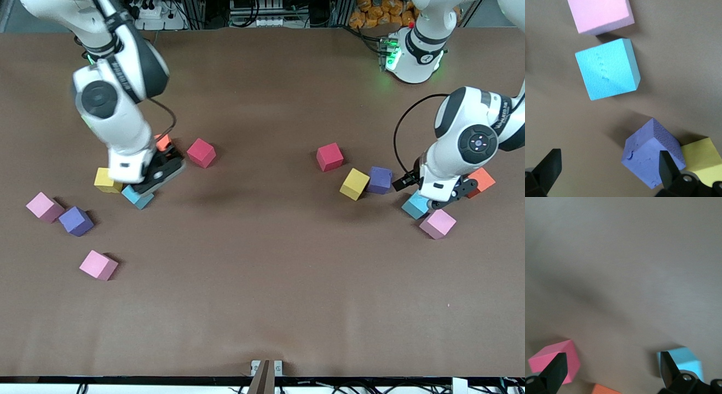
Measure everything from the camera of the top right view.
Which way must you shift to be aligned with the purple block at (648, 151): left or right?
right
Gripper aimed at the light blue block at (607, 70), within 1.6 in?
nope
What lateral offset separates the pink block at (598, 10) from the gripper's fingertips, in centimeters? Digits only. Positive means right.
-1.3
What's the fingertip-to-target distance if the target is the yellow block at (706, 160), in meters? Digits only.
0.139
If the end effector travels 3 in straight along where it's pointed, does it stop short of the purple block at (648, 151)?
nope
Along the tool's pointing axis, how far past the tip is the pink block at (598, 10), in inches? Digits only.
0.9
